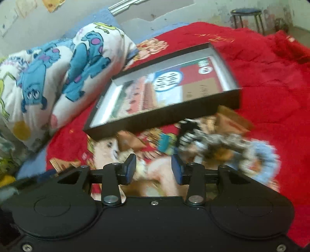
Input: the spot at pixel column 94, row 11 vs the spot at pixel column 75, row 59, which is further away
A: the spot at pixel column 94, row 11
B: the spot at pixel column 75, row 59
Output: A: the spot at pixel column 94, row 11
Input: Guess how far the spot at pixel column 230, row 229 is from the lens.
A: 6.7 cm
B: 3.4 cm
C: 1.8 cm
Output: B: 3.4 cm
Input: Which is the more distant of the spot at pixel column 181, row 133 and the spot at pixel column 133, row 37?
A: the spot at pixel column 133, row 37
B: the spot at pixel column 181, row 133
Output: A: the spot at pixel column 133, row 37
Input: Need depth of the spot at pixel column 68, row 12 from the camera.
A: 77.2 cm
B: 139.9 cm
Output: A: 77.2 cm
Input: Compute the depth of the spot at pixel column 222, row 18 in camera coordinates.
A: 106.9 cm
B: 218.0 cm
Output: A: 106.9 cm
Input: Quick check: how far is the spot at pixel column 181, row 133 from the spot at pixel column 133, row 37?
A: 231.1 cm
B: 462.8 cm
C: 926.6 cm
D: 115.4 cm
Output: D: 115.4 cm
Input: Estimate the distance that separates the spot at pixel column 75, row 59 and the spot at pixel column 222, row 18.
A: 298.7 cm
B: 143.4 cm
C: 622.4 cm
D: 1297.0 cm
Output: B: 143.4 cm
